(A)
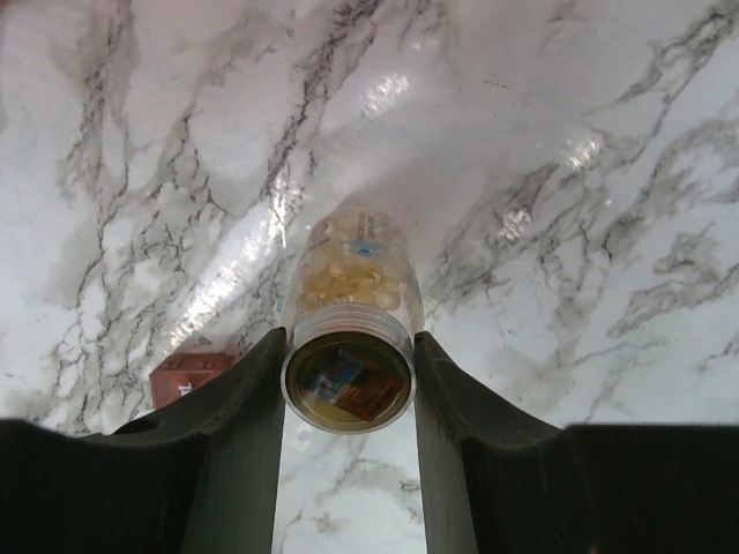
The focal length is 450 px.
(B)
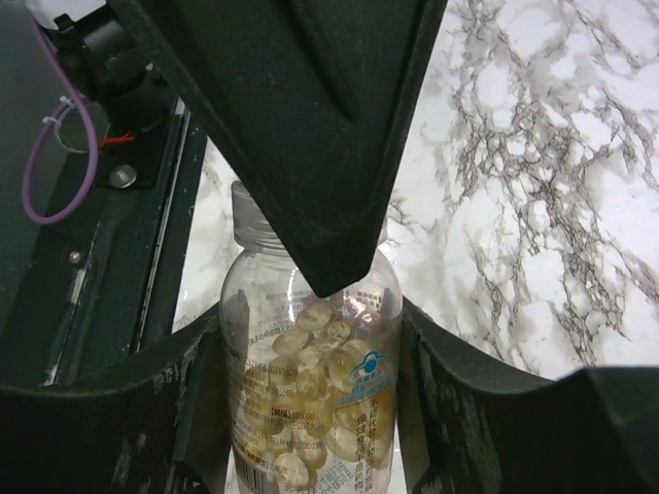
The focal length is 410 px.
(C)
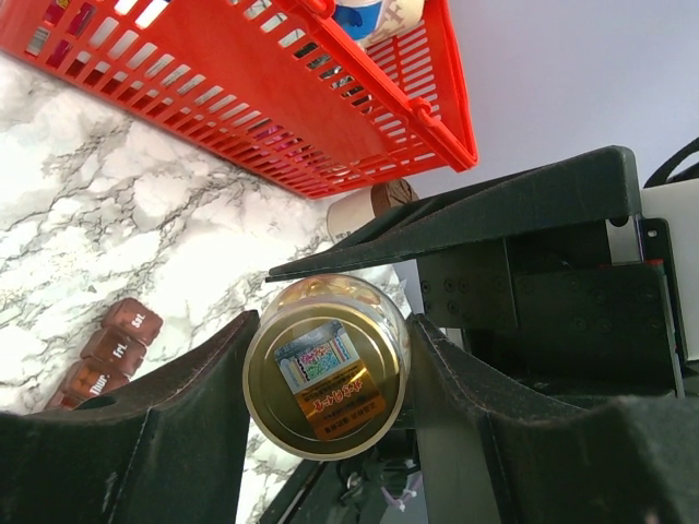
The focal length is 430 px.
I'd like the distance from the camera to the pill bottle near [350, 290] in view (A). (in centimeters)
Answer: 14.0 centimeters
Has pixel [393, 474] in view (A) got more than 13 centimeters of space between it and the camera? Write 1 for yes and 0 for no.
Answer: 1
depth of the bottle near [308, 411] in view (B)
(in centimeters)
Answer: 9.5 centimeters
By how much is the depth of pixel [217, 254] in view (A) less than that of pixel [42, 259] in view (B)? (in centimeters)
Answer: 17.0 centimeters
